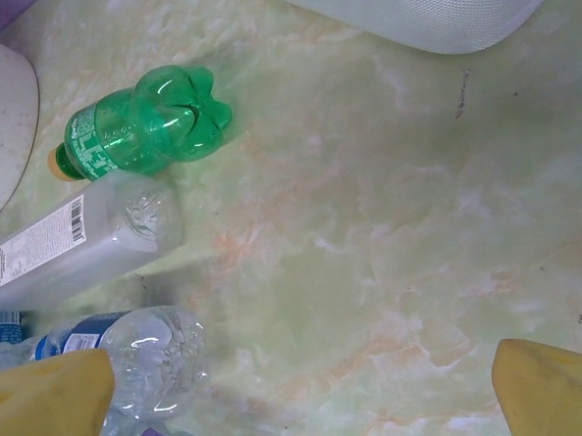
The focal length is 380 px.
| 3D distance between the green bottle located at x=139, y=127 and the spot at x=15, y=299 (cm) | 18 |
